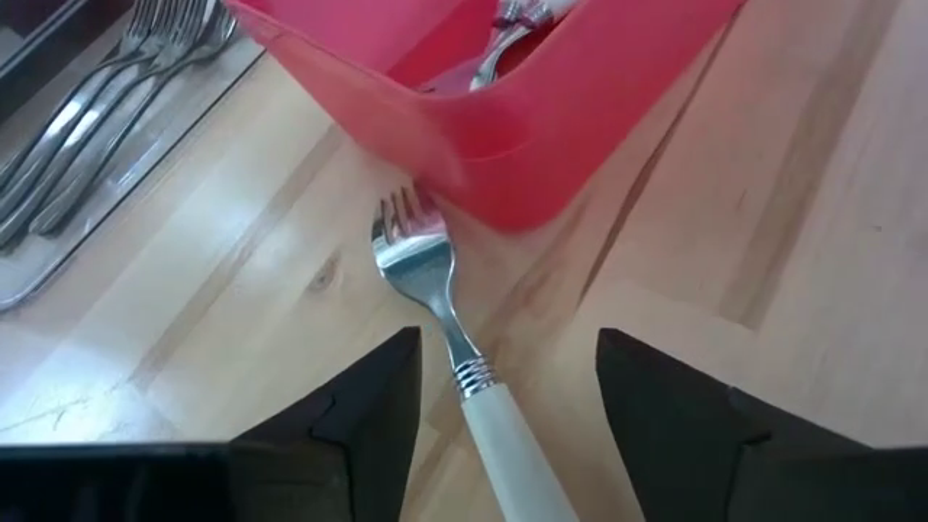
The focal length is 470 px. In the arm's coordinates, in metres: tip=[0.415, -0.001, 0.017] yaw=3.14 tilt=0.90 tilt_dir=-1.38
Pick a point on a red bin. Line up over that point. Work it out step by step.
Red bin: at (503, 145)
Spot straight below the gripper: (525, 377)
Gap right in the picture ≈ 0.005 m, ignoring height (the point only appears left of the landing spot because of the viewpoint)
Gap up in the picture ≈ 0.037 m
Picture right, in the arm's axes = (cos(yaw), sin(yaw)) = (cos(3.14), sin(3.14)) = (-1.000, 0.002)
Picture up, in the arm's axes = (-sin(yaw), cos(yaw)) = (-0.002, -1.000)
Move = gap right × picture right + gap up × picture up = 0.005 × (-1.000, 0.002) + 0.037 × (-0.002, -1.000) = (-0.005, -0.037) m
Goal = tip + move = (0.415, -0.001) + (-0.005, -0.037) = (0.410, -0.038) m
Distance to move = √((-0.005)² + (-0.037)²) = 0.037 m
Lined up already (within 0.02 m)? 0.037 ≥ 0.02, so no
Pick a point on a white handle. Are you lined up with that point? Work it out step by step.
White handle: at (532, 500)
Spot straight below the gripper: (525, 377)
Gap right in the picture ≈ 0.001 m
Gap up in the picture ≈ -0.032 m
Picture right, in the arm's axes = (cos(yaw), sin(yaw)) = (cos(3.14), sin(3.14)) = (-1.000, 0.002)
Picture up, in the arm's axes = (-sin(yaw), cos(yaw)) = (-0.002, -1.000)
Move = gap right × picture right + gap up × picture up = 0.001 × (-1.000, 0.002) + (-0.032) × (-0.002, -1.000) = (-0.001, 0.032) m
Goal = tip + move = (0.415, -0.001) + (-0.001, 0.032) = (0.414, 0.031) m
Distance to move = √((-0.001)² + 0.032²) = 0.032 m
Lined up (within 0.02 m)? 0.032 ≥ 0.02, so no
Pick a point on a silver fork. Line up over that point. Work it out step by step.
Silver fork: at (68, 200)
Spot straight below the gripper: (525, 377)
Gap right in the picture ≈ -0.216 m
Gap up in the picture ≈ 0.103 m
Picture right, in the arm's axes = (cos(yaw), sin(yaw)) = (cos(3.14), sin(3.14)) = (-1.000, 0.002)
Picture up, in the arm's axes = (-sin(yaw), cos(yaw)) = (-0.002, -1.000)
Move = gap right × picture right + gap up × picture up = -0.216 × (-1.000, 0.002) + 0.103 × (-0.002, -1.000) = (0.216, -0.103) m
Goal = tip + move = (0.415, -0.001) + (0.216, -0.103) = (0.631, -0.104) m
Distance to move = √(0.216² + (-0.103)²) = 0.239 m
Lined up already (within 0.02 m)? 0.239 ≥ 0.02, so no
